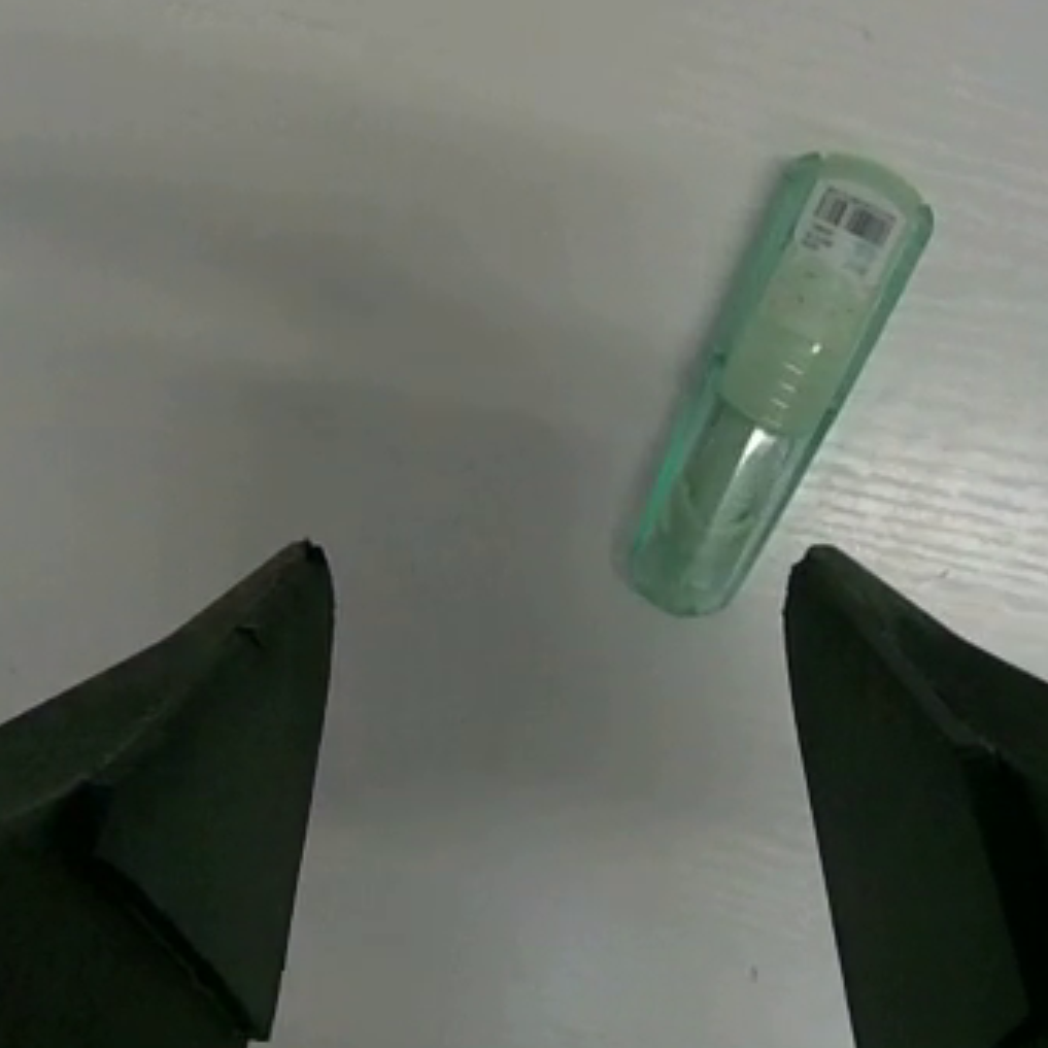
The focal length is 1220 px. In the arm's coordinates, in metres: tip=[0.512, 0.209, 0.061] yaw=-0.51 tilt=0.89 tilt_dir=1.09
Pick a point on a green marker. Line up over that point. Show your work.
Green marker: pixel (823, 276)
Spot straight below the gripper: (575, 522)
Error right in the picture ≈ 0.044 m
Error up in the picture ≈ 0.043 m
Picture right, in the arm's axes = (cos(yaw), sin(yaw)) = (cos(-0.51), sin(-0.51)) = (0.873, -0.488)
Picture up, in the arm's axes = (-sin(yaw), cos(yaw)) = (0.488, 0.873)
Move = error right × picture right + error up × picture up = 0.044 × (0.873, -0.488) + 0.043 × (0.488, 0.873) = (0.059, 0.016) m
Goal = tip + move = (0.512, 0.209) + (0.059, 0.016) = (0.571, 0.225) m
Distance to move = √(0.059² + 0.016²) = 0.061 m
Lined up before the move (within 0.02 m)? 0.061 ≥ 0.02, so no
